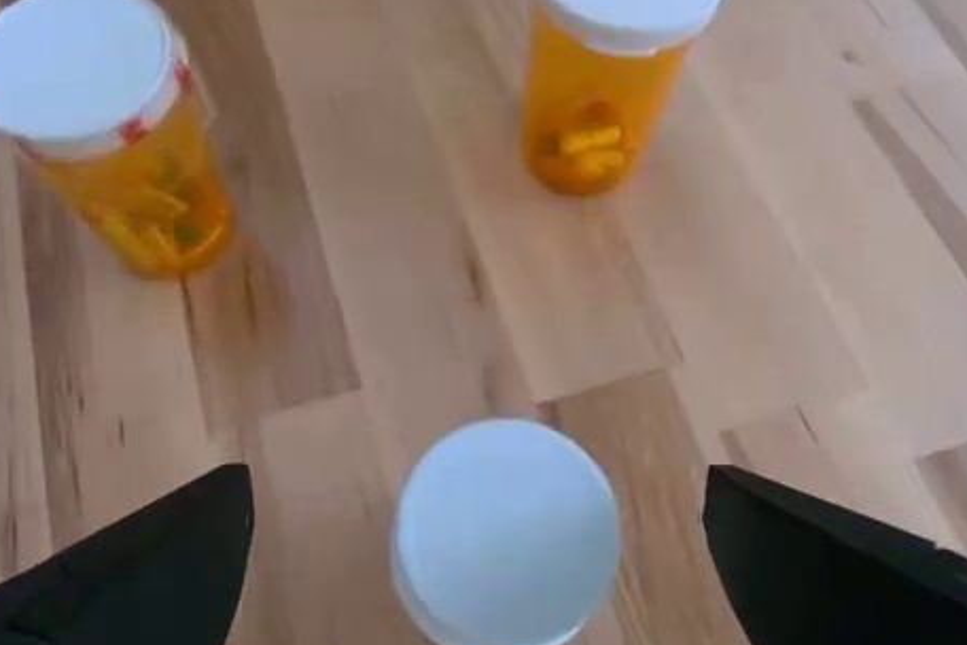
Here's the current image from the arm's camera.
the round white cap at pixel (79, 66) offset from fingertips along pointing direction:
66 mm
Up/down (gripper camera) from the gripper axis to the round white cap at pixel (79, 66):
up
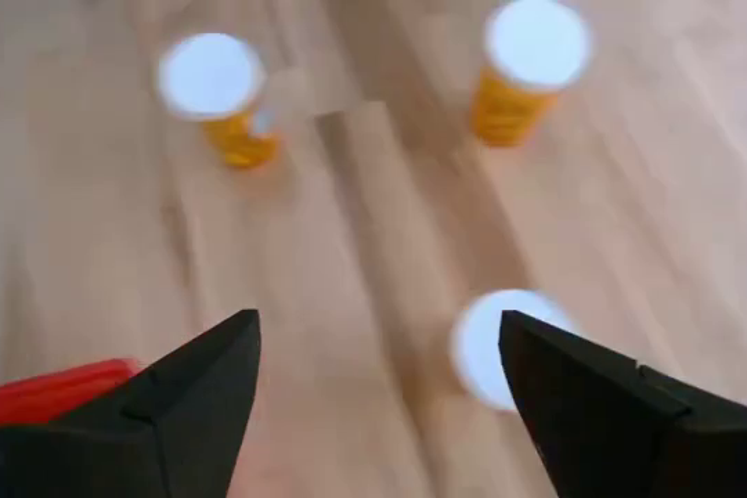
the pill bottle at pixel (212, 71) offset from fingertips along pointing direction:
132 mm
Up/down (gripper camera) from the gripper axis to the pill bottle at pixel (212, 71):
up
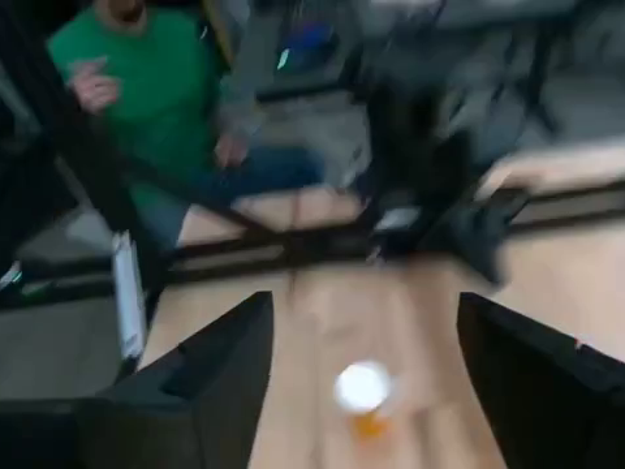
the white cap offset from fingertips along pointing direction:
219 mm
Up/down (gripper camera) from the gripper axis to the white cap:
down
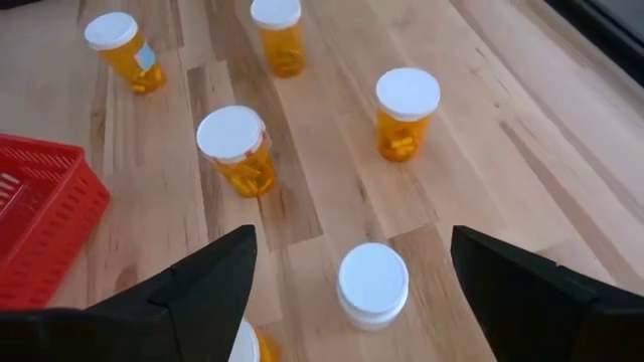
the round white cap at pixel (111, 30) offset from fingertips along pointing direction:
226 mm
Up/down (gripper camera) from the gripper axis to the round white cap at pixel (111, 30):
up
